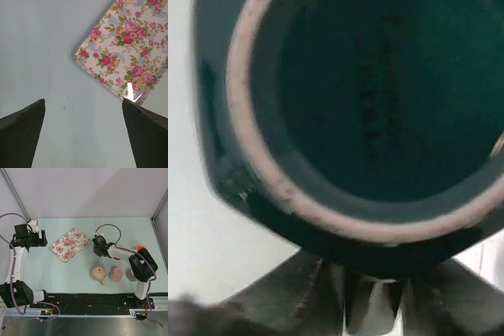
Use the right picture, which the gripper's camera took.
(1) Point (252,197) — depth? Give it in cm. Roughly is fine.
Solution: ~7 centimetres
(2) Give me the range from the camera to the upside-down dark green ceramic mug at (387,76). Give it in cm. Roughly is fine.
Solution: ~8 centimetres
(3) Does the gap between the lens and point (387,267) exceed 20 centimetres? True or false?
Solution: False
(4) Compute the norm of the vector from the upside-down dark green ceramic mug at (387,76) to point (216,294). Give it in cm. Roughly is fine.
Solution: ~15 centimetres
